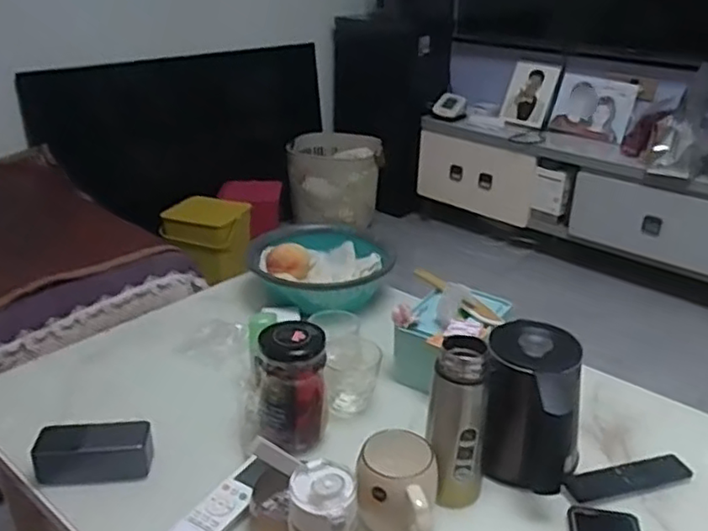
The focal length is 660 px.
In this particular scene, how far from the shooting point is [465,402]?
0.73 meters

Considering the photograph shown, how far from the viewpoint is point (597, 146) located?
232.8cm

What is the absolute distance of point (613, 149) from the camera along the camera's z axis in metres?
2.30

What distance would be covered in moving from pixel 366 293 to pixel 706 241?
1.31 meters

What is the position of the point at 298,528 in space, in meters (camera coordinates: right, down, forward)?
(-0.054, 0.258, 0.647)

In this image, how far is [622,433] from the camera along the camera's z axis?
2.939ft

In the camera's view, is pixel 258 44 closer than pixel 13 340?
No

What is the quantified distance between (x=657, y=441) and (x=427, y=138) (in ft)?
6.02

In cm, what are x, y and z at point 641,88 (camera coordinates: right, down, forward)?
(97.3, -60.0, 220.0)

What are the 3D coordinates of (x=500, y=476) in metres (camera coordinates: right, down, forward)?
(0.178, 0.257, 0.794)

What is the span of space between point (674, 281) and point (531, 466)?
1.53m

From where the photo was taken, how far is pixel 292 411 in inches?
31.86

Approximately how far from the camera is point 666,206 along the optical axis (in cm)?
200.3

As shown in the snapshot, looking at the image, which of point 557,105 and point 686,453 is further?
point 557,105

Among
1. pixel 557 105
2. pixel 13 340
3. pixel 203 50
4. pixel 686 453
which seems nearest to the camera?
pixel 686 453

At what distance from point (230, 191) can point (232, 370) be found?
139.5 centimetres

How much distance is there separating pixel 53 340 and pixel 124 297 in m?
0.17

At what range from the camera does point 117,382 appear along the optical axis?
94.1 centimetres

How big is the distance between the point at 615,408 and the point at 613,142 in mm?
1586

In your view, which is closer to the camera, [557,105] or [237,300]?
[237,300]

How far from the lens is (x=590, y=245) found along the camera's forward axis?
7.338ft

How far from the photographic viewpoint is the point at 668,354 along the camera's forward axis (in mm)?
2024

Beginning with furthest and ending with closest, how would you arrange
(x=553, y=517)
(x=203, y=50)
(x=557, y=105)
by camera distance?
(x=203, y=50)
(x=557, y=105)
(x=553, y=517)
